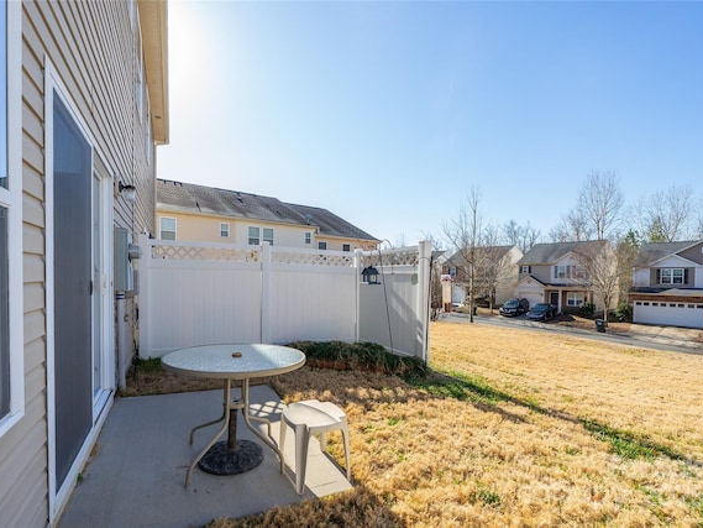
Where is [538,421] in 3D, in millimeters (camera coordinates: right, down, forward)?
(1944, 1641, 3787)

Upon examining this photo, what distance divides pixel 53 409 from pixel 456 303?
115 feet

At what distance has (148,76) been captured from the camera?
7616 mm

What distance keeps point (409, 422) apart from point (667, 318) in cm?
2747

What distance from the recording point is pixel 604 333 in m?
20.4

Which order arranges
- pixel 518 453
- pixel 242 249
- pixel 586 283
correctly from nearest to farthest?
pixel 518 453 < pixel 242 249 < pixel 586 283

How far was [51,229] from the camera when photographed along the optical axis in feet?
5.49

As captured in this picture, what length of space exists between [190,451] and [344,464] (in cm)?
121

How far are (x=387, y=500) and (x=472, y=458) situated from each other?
970mm

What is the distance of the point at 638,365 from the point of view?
7.77 metres

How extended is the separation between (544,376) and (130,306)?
651 cm

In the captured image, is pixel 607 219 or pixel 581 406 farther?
pixel 607 219

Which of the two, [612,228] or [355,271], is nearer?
[355,271]

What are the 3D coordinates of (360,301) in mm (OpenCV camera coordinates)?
(159, 724, 6931)

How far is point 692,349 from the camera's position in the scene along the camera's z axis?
16.0 meters

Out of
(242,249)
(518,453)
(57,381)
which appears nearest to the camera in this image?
(57,381)

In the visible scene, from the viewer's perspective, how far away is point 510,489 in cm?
247

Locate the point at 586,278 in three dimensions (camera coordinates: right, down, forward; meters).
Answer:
(15.91, 1.02, 24.73)

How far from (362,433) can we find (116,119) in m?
4.07

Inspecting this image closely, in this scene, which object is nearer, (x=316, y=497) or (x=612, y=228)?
(x=316, y=497)

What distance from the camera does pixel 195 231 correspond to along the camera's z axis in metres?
16.2

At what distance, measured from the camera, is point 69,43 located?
6.66ft

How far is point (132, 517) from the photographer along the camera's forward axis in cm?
198
